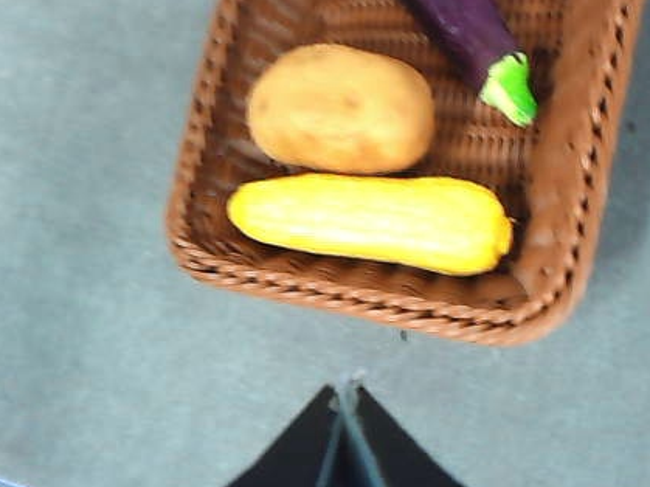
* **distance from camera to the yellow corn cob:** 11.8 inches
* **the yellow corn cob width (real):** 1.5 inches
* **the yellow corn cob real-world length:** 5.1 inches
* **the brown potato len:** 3.4 inches
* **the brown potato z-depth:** 12.0 inches
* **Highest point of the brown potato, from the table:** 2.7 inches
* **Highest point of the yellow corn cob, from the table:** 2.2 inches
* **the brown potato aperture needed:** 2.2 inches
